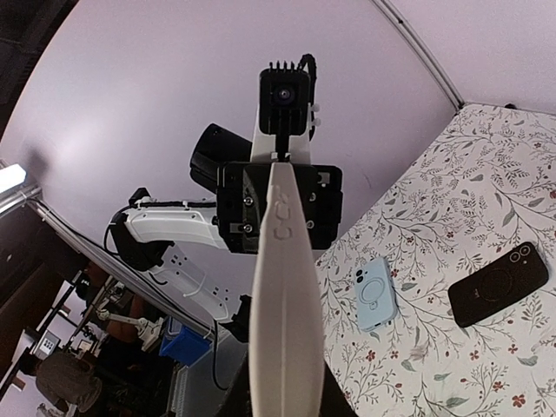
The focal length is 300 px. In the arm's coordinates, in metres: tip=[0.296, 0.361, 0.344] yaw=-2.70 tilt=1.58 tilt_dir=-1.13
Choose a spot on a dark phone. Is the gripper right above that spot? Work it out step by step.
Dark phone: at (518, 273)
Where the gripper would land: below the picture
Offset right in the picture: about 0.142 m
Offset up in the picture: about 0.176 m
Picture right, in the arm's axes = (cos(yaw), sin(yaw)) = (cos(-2.70), sin(-2.70)) = (-0.904, -0.427)
Picture up, in the arm's axes = (-sin(yaw), cos(yaw)) = (0.427, -0.904)
Move = offset right * picture right + offset up * picture up = 0.142 * (-0.904, -0.427) + 0.176 * (0.427, -0.904) = (-0.053, -0.220) m
New position = tip + move = (0.296, 0.361) + (-0.053, -0.220) = (0.243, 0.141) m
Length of the move = sqrt((-0.053)^2 + (-0.220)^2) = 0.226 m
Lined up (within 0.02 m)? 0.226 >= 0.02, so no
